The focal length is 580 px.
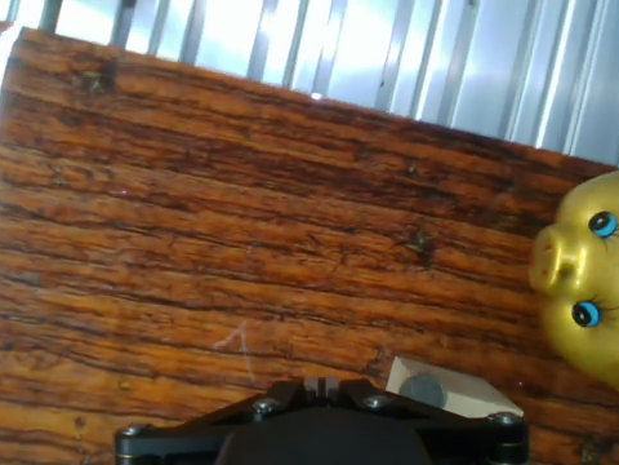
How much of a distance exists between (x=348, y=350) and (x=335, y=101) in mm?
148

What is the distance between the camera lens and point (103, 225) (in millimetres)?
330

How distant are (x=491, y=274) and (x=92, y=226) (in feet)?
0.77

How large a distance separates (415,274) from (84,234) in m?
0.19

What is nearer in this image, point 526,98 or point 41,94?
point 41,94

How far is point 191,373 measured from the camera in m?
0.34

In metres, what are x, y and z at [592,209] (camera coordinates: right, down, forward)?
(0.145, -0.012, 0.293)

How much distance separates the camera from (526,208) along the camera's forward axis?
0.36 meters

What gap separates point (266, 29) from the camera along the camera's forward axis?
1.109 feet

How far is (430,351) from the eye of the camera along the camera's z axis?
0.35m

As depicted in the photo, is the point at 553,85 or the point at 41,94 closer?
the point at 41,94

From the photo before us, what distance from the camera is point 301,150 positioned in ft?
1.12

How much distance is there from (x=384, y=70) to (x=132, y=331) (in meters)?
0.21

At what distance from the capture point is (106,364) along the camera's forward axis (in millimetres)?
332

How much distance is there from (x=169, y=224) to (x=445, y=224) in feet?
0.53

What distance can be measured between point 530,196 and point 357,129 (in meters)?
0.12

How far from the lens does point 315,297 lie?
1.128 feet

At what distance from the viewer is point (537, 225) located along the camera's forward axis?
0.36 metres

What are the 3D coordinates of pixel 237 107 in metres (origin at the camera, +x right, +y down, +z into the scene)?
(-0.041, -0.071, 0.336)

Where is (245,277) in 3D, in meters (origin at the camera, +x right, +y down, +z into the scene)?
(-0.037, 0.026, 0.339)

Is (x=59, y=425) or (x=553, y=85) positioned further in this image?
(x=553, y=85)
